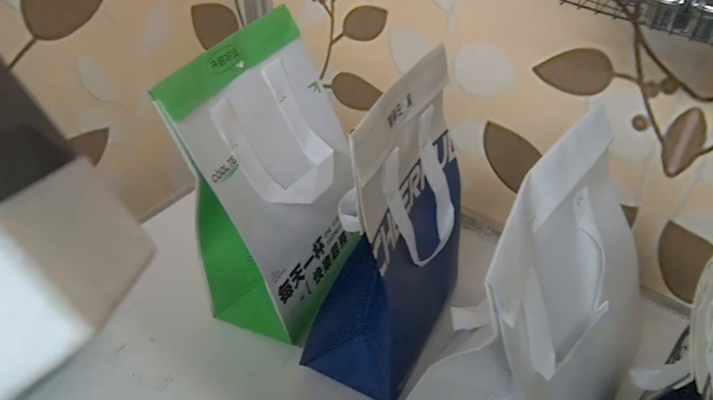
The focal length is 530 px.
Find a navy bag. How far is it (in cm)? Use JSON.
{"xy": [397, 281], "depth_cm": 45.5}
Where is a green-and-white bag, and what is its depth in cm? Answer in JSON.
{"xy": [267, 216], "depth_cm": 50.4}
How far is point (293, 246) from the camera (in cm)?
53.3
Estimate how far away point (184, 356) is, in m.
0.57
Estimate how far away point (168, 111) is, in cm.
43.9
